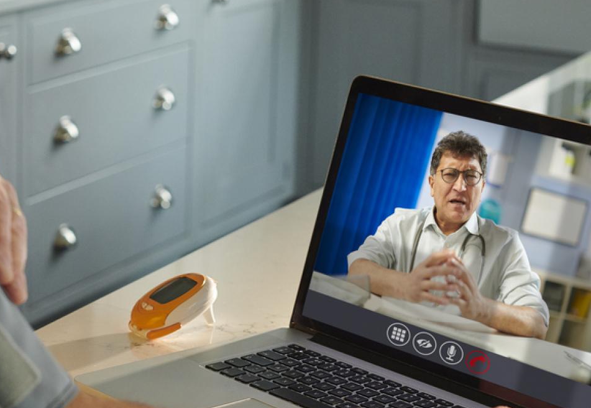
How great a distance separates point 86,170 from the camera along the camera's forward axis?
3272 mm

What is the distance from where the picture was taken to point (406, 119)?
49.3 inches

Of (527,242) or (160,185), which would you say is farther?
(160,185)

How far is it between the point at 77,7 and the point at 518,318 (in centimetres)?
215

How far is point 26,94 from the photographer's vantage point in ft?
9.76

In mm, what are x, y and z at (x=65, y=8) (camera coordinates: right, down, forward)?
(-542, -461, 3051)

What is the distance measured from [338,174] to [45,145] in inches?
75.6

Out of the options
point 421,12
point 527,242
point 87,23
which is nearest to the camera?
point 527,242

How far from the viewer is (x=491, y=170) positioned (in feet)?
3.89

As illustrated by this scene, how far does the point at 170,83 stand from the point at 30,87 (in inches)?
25.0

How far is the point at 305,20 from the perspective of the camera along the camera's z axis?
4.18 meters

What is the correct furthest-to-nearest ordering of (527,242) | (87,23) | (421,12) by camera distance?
(421,12)
(87,23)
(527,242)

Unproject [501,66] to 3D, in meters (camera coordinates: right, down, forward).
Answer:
(0.62, -0.41, 3.95)

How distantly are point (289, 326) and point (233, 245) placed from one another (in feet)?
1.03

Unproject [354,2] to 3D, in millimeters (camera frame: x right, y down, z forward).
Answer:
(184, -628, 4090)

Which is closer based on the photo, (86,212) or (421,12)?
(86,212)

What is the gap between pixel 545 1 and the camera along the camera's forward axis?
12.4ft

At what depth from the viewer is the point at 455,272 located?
1.18 m

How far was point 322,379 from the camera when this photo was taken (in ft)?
3.96

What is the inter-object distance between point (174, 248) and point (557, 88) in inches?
67.1

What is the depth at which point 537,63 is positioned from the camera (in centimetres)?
389

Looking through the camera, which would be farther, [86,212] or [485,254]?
[86,212]

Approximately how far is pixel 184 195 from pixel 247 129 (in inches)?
14.9
